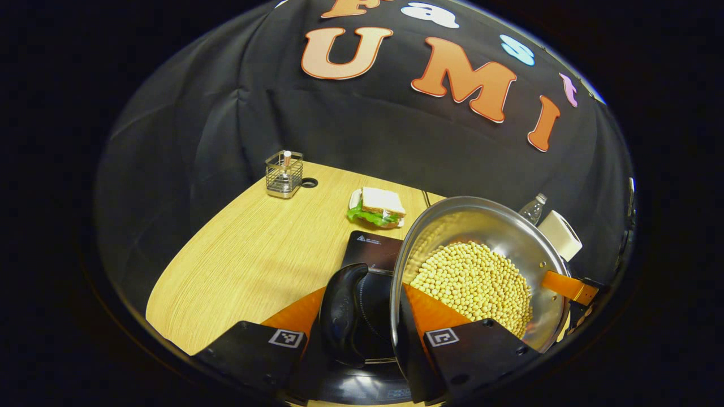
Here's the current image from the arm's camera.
[request] Give an estimate of the distance between the spot at x=229, y=287 and the spot at x=314, y=255.
(A) 25.0 cm (B) 17.5 cm (C) 12.2 cm (D) 8.5 cm
[reply] (B) 17.5 cm
[request] Distance of the spot at x=229, y=287 from the lens?
(A) 14.2 cm (B) 20.7 cm (C) 30.2 cm (D) 9.7 cm
[reply] (B) 20.7 cm
[request] How far away does the spot at x=490, y=205 sit from the point where this was shot?
(A) 11.5 cm (B) 17.8 cm
[reply] (B) 17.8 cm
[request] What distance is the spot at x=421, y=330 from the camera at?
(A) 2.2 cm (B) 6.7 cm (C) 1.2 cm (D) 3.8 cm
[reply] (B) 6.7 cm
[request] Would you say the spot at x=509, y=202 lies more than 30 cm from where the camera is?
(A) No (B) Yes
[reply] (B) Yes
[request] Quick one: depth of the spot at x=314, y=255?
(A) 31.6 cm (B) 16.4 cm
[reply] (A) 31.6 cm
[request] dist the spot at x=490, y=205 to the spot at x=444, y=282?
(A) 84.4 cm (B) 11.6 cm (C) 22.4 cm (D) 43.5 cm
[reply] (B) 11.6 cm
